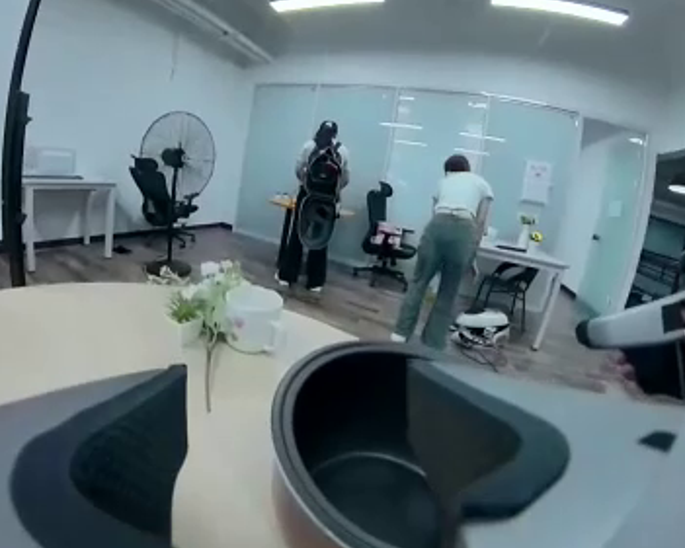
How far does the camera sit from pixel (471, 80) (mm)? Roughly 2938 mm from the viewpoint.
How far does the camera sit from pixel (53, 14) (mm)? Roughly 1185 mm from the viewpoint.
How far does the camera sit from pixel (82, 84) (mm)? Roughly 1748 mm from the viewpoint.
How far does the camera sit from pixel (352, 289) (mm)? Roughly 3044 mm from the viewpoint.
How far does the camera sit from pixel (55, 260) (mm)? Roughly 1854 mm from the viewpoint.
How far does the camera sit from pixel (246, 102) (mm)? Roughly 3786 mm from the viewpoint.
